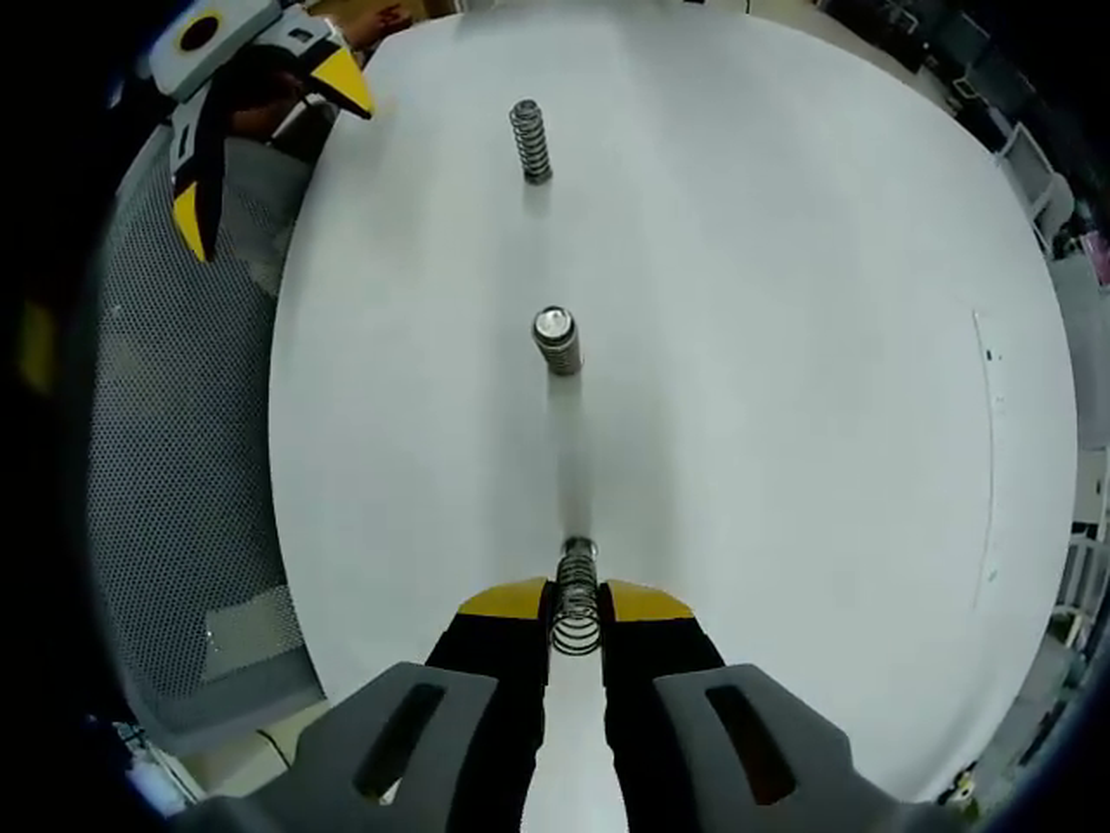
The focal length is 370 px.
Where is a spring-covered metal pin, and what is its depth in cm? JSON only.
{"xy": [552, 328], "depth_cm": 11.7}
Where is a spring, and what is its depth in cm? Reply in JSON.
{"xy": [526, 117], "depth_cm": 12.9}
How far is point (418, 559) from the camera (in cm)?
17.1
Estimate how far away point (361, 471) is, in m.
0.176
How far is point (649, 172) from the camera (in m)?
0.180
